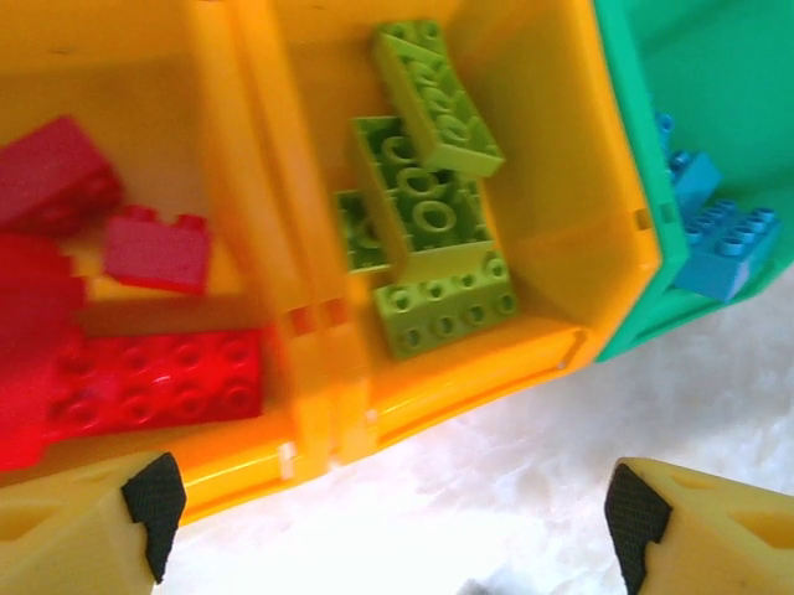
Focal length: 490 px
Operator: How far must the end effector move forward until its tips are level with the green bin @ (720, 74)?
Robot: Roughly 18.0 centimetres.
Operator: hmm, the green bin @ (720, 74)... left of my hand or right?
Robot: Right.
